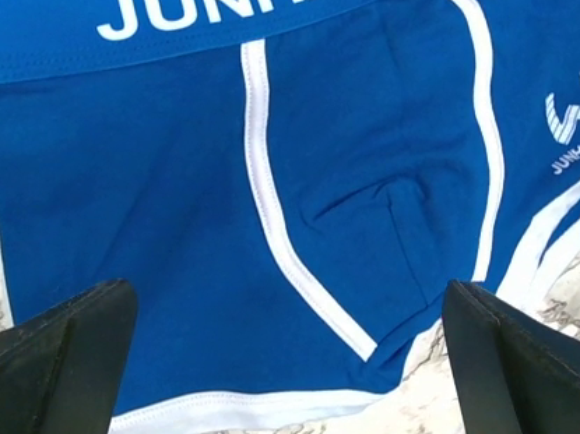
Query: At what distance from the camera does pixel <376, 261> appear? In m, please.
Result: 0.244 metres.
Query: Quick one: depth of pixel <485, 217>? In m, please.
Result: 0.260 metres.
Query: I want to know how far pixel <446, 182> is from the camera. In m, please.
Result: 0.250 metres.
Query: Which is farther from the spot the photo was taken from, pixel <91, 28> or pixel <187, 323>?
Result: Pixel <187, 323>.
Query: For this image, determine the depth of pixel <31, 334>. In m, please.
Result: 0.103 metres.
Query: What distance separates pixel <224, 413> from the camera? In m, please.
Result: 0.240 metres.
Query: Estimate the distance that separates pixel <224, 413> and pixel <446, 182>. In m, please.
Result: 0.144 metres.
